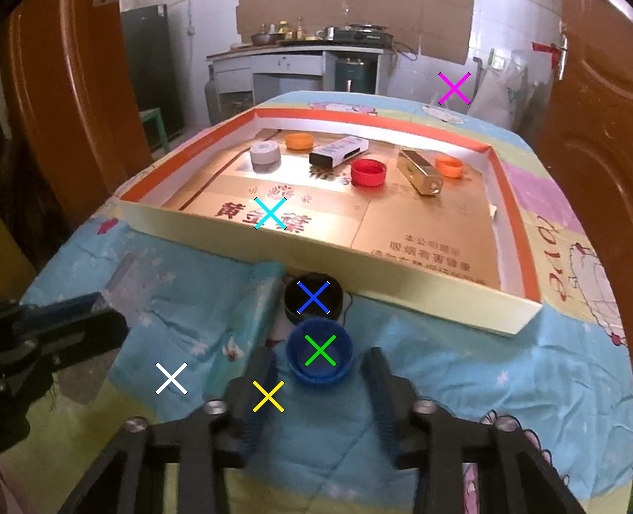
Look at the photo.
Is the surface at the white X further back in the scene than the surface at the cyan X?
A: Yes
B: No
B
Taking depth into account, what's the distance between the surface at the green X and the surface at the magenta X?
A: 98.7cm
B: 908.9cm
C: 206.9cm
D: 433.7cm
C
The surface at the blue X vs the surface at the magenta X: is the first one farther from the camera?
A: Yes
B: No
B
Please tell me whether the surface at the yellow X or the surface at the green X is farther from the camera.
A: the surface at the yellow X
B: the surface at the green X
B
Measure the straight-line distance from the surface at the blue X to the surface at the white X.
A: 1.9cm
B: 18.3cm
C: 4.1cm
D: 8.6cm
D
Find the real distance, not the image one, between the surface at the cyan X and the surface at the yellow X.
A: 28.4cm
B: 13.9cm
B
